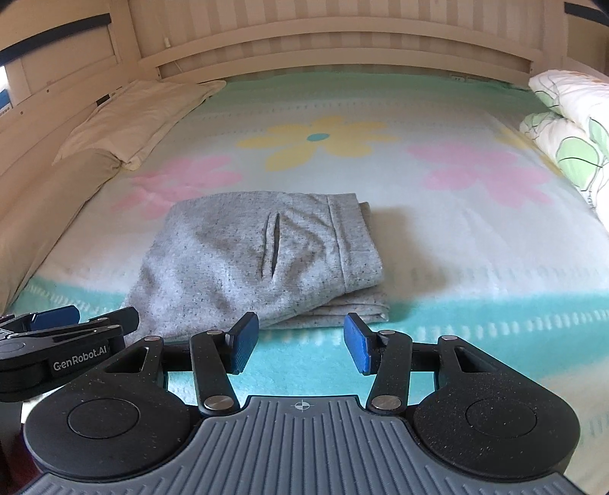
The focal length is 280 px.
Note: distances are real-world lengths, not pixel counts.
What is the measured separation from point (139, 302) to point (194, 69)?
1.096 metres

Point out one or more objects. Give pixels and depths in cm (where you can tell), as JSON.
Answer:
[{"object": "blanket", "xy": [438, 244], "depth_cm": 31.4}, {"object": "pocket slit", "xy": [272, 244], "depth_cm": 34.1}, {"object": "leaf-patterned duvet", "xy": [571, 126]}]

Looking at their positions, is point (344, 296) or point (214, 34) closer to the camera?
point (344, 296)

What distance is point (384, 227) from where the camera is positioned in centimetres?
35.1

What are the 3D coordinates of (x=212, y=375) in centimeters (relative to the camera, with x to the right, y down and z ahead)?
(-2.3, 3.2, 6.9)

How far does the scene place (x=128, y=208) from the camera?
480mm

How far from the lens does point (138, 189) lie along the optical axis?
525 mm

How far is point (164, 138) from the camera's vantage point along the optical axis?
705mm

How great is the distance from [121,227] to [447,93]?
0.959 m

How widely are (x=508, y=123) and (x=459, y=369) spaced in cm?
81.5

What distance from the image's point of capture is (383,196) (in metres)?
0.399

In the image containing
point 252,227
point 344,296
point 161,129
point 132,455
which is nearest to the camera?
point 132,455

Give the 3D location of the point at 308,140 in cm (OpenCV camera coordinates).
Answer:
(1.6, -23.8, 55.9)

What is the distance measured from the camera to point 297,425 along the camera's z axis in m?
0.052

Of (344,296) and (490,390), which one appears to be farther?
(344,296)

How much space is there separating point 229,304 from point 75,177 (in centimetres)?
59.7

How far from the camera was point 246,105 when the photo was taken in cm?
78.1

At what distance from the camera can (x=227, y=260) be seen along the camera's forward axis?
12.94 inches
